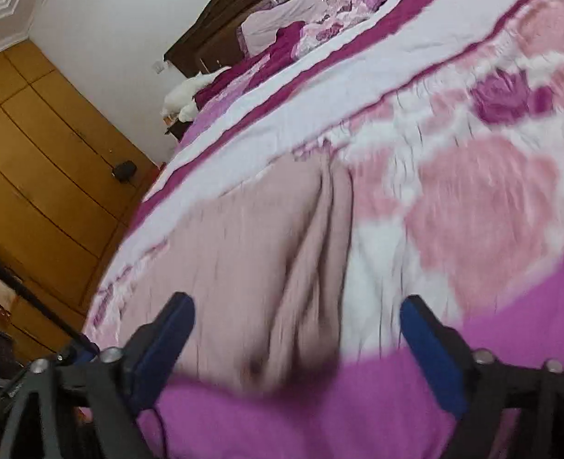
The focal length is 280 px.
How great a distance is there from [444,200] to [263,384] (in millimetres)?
164

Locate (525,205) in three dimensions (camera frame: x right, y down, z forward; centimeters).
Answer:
(14.3, -1.2, 12.1)

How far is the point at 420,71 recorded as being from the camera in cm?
26.3

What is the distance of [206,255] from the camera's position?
29.0 cm

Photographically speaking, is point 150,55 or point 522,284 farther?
point 150,55

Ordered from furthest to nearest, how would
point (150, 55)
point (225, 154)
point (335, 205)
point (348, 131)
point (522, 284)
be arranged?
point (150, 55) → point (225, 154) → point (348, 131) → point (335, 205) → point (522, 284)

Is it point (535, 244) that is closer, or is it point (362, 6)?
point (535, 244)

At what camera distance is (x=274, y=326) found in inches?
6.71

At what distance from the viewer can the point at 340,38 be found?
1.962ft

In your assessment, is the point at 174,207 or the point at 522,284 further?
the point at 174,207

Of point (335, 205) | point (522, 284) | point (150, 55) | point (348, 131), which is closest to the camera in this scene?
point (522, 284)

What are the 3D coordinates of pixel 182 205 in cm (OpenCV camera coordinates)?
(-19.1, -4.4, 52.0)

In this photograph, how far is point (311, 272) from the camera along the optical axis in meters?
0.18

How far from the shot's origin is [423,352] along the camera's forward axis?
8.5 centimetres

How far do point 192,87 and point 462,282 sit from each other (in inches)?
90.22

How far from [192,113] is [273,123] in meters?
1.77

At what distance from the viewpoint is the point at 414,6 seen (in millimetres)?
376

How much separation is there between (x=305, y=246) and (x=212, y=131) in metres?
0.72

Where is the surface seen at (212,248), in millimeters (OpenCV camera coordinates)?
(-73, 20, 290)

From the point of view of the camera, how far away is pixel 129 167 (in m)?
2.39

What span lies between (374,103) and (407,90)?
43 mm

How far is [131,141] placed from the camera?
2597mm

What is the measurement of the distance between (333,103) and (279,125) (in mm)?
113
